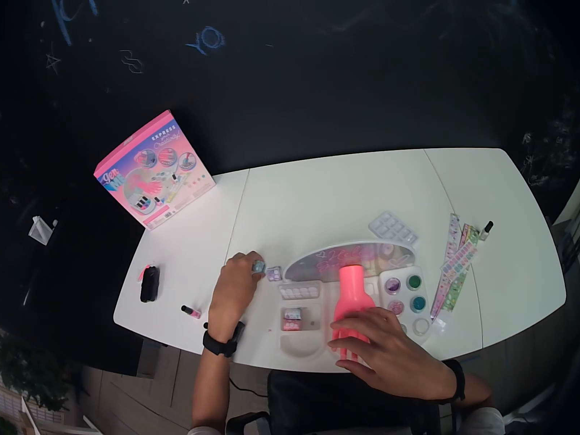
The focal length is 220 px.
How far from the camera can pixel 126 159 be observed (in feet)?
1.651

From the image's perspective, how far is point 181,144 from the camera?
581mm

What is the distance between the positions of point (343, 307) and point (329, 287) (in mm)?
71

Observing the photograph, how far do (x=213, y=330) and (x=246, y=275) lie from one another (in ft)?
0.377

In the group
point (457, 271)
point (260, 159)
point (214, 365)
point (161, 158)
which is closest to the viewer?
point (214, 365)

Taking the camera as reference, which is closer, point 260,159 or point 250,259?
point 250,259

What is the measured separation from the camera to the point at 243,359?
375 mm

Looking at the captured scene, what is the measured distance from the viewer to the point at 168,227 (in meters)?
0.654

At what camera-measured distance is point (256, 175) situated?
2.330ft

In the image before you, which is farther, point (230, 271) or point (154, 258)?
point (154, 258)

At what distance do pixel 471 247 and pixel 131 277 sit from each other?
950mm

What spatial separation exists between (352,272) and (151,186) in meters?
0.614

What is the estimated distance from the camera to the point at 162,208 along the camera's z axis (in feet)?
2.174

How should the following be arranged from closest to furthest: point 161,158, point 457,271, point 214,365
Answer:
point 214,365 → point 457,271 → point 161,158

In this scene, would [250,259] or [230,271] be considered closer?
[230,271]

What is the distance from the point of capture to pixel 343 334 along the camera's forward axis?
12.77 inches

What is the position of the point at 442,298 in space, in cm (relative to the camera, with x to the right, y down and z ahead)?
(30.8, 15.6, 34.7)

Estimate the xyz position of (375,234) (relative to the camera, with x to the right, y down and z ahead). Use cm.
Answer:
(19.4, 3.8, 48.2)

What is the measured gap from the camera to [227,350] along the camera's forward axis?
32.0 centimetres

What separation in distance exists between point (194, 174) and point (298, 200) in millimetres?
348

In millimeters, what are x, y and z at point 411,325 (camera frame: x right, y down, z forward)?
(213, 182, 309)

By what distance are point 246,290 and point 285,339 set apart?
4.67 inches

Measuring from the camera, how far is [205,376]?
0.300m
